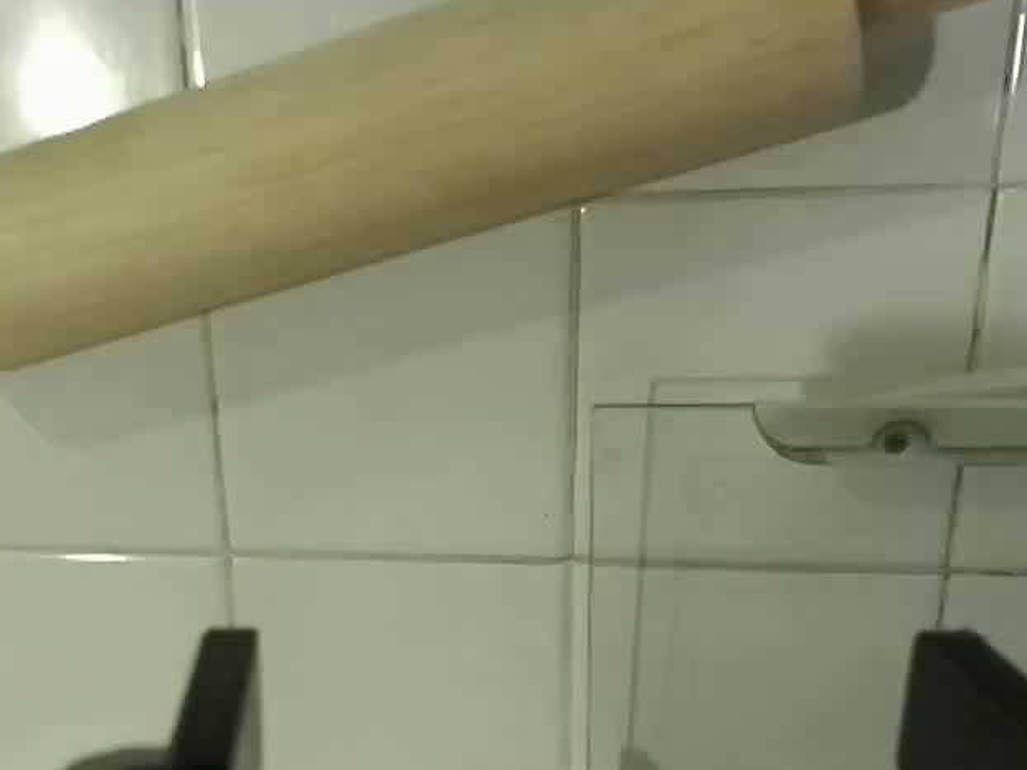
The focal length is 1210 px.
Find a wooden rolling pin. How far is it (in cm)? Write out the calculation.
Location: (624, 68)
Opposite edges: (390, 22), (454, 237)
Span in the image = √((454 − 390)² + (237 − 22)²) = 224 px
True span ≈ 5.4 cm
Distance = focal length × true span ÷ span in the image = 1210 × 5.4 ÷ 224 = 29.2 cm
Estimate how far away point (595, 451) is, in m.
0.367
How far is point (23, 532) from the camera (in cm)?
40.8
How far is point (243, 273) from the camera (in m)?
0.314
